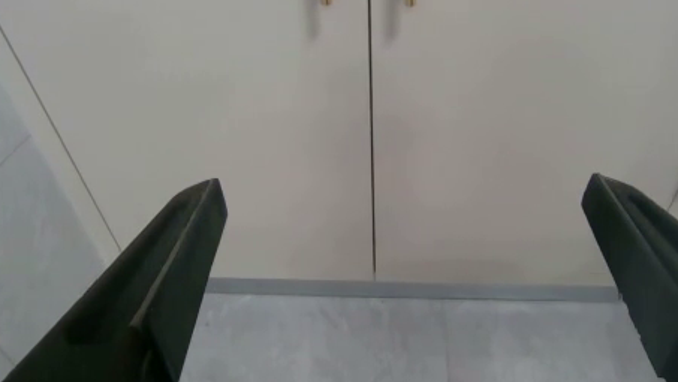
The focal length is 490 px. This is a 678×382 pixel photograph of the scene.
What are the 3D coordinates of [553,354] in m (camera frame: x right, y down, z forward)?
(0.363, 0.276, 0.775)

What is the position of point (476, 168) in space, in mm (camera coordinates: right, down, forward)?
(177, -28, 608)

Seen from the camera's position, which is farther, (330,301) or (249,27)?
(330,301)

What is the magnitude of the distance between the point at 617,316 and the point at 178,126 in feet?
2.584

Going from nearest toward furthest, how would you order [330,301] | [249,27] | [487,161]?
[249,27] < [487,161] < [330,301]

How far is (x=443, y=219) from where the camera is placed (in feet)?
2.209

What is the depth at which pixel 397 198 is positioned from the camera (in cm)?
65.6

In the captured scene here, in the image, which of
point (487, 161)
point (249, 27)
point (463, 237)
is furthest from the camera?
point (463, 237)

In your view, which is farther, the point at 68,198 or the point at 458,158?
the point at 68,198

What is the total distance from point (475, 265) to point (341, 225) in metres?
0.219

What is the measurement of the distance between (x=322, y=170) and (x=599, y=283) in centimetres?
47.9

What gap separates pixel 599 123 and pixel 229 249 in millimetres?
550

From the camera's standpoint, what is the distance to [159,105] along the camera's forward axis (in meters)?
0.596

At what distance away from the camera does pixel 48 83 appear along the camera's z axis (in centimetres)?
59.3

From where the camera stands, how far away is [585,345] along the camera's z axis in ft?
2.559

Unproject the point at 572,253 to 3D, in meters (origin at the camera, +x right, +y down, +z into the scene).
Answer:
(0.351, 0.094, 0.694)

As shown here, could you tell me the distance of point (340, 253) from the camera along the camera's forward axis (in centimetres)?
74.4

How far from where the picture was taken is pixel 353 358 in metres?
0.806

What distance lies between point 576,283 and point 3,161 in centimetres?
82.9

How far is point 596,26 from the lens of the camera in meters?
0.474

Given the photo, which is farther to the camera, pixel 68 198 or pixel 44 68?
pixel 68 198

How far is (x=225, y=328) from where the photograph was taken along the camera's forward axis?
86.9cm

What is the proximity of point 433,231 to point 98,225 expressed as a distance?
19.97 inches
